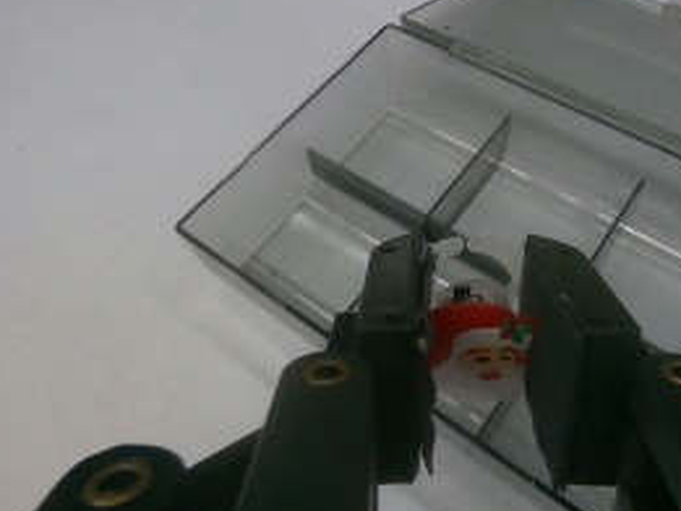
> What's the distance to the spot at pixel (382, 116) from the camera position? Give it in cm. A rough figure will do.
26 centimetres.
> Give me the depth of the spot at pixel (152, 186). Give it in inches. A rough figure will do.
11 inches.
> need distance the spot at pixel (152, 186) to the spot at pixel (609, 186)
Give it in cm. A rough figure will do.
20 centimetres.
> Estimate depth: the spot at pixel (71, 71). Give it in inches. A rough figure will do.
13 inches.
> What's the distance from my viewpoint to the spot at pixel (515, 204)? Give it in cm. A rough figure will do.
23 centimetres.
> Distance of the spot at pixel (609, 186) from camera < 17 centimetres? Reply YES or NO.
NO.
